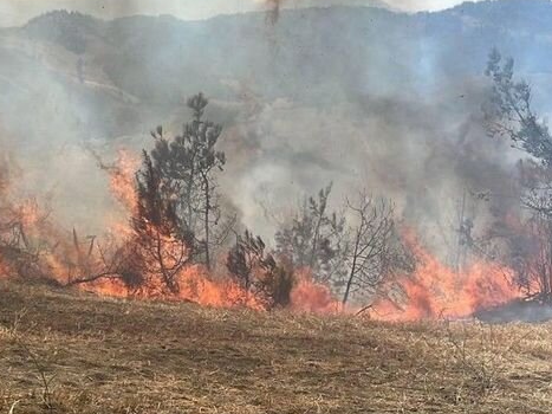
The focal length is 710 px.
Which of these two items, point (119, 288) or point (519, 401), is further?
point (119, 288)

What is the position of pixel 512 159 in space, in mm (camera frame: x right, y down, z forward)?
(15616, -3174, 47937)

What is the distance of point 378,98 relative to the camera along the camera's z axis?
6170 centimetres

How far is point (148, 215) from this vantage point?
24287mm

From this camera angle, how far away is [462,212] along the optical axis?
47590mm

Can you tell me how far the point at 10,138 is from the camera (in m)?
39.3

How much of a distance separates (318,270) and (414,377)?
80.5 ft

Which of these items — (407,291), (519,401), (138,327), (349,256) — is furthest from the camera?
(349,256)

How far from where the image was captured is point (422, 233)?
48.3m

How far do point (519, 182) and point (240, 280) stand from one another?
20611mm

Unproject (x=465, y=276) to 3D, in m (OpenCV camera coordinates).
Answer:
(7.79, 2.85, 29.87)

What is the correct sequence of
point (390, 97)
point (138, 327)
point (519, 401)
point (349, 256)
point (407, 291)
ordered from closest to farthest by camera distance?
point (519, 401) < point (138, 327) < point (407, 291) < point (349, 256) < point (390, 97)

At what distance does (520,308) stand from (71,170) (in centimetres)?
2596

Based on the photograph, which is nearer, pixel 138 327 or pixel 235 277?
pixel 138 327

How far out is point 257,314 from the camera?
15771mm

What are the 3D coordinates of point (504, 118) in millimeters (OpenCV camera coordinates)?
(10502, -4064, 33361)

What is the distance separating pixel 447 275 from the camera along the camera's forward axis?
30.6 m

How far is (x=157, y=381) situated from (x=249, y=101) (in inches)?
2148

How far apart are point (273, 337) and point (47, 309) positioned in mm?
4149

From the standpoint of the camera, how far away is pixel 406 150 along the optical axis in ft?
186

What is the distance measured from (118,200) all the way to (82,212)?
385 inches

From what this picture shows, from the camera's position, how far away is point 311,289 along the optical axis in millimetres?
26450

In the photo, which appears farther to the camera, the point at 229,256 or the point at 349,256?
the point at 349,256
